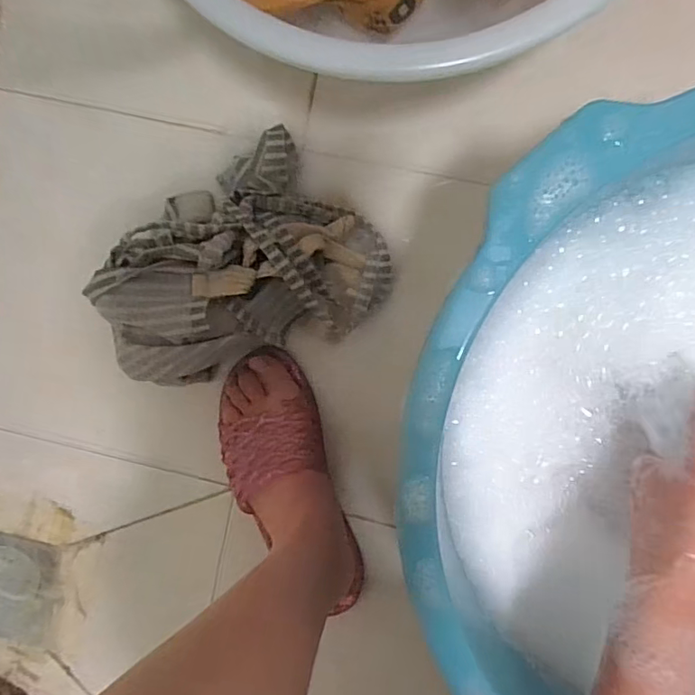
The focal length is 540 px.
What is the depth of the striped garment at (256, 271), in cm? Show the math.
Opposite edges: (121, 370), (351, 207)
Actual size: about 22.2 cm
Size in pixels = sqrt((351 - 121)^2 + (370 - 207)^2) = 282 px
Distance from the camera = focal length * actual size / size in pixels = 540 * 22.2 / 282 = 42.5 cm
